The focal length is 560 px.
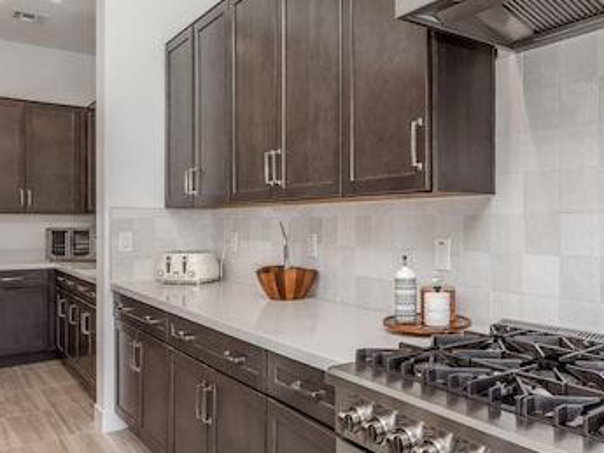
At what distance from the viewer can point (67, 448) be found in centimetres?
329

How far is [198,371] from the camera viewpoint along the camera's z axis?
92.1 inches

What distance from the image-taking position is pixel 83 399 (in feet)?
13.7

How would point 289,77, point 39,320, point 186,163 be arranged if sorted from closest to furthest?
point 289,77, point 186,163, point 39,320

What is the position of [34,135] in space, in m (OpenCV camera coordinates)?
(-2.36, -0.82, 5.52)

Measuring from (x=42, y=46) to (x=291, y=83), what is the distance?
4355 mm

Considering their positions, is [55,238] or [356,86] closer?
[356,86]

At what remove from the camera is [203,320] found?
2.27 metres

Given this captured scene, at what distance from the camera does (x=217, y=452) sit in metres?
2.19

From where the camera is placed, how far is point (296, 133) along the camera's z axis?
2.30 meters

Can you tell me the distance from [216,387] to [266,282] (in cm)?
64

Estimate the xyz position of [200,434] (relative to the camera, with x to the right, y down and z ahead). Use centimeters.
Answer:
(-39, 83, 234)

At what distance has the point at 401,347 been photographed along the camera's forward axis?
1492 millimetres

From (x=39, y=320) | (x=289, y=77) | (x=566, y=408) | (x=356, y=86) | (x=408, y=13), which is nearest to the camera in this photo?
(x=566, y=408)

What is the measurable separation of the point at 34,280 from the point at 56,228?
58 cm

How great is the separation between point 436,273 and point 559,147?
25.7 inches

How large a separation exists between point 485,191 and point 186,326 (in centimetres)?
138

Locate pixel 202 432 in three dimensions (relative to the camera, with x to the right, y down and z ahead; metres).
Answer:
(-0.38, 0.82, 2.32)

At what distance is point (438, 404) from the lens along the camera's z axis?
43.0 inches

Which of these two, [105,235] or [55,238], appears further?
[55,238]

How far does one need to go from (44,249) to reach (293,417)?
491cm

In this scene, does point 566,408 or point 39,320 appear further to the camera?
point 39,320

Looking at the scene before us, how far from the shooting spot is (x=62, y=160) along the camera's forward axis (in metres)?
5.64
